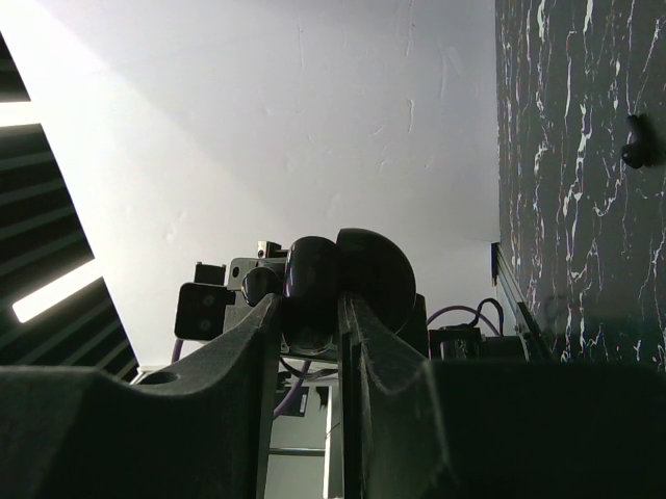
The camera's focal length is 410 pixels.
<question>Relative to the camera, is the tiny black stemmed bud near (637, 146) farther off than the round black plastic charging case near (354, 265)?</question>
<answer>Yes</answer>
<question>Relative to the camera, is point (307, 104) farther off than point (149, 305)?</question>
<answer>No</answer>
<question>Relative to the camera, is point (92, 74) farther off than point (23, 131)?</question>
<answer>No</answer>
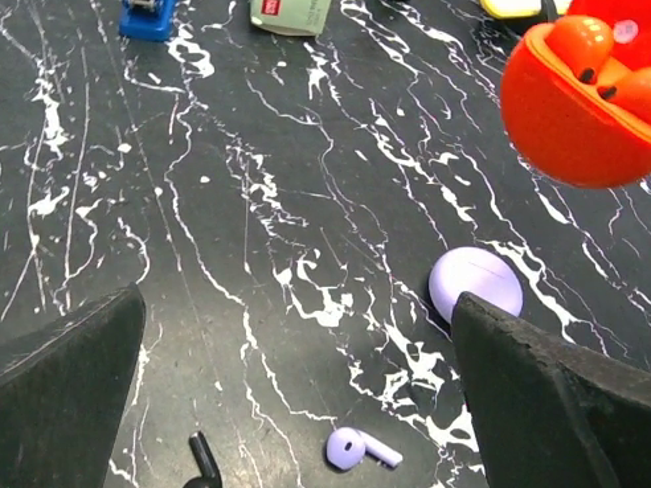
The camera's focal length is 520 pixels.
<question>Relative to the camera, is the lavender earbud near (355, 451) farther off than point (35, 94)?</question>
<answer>No</answer>
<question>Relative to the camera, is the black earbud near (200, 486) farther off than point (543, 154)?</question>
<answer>Yes</answer>
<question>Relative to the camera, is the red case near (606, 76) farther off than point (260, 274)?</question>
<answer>No</answer>
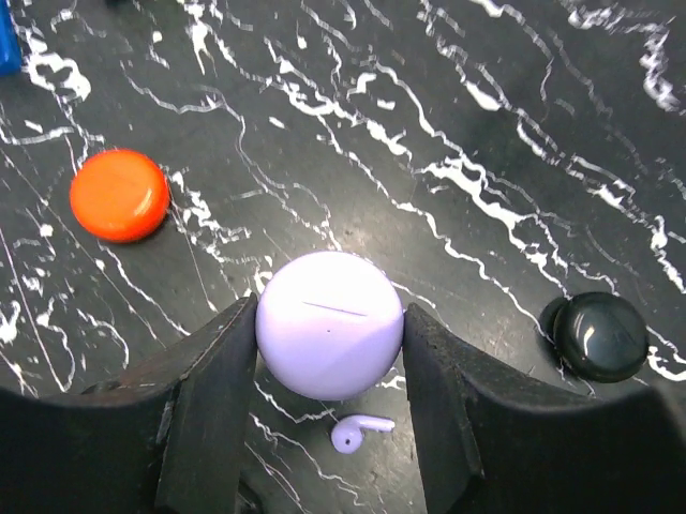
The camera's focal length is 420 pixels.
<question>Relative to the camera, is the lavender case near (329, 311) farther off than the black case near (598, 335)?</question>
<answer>No</answer>
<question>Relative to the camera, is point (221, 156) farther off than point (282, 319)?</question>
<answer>Yes</answer>
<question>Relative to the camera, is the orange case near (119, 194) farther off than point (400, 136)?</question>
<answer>No</answer>
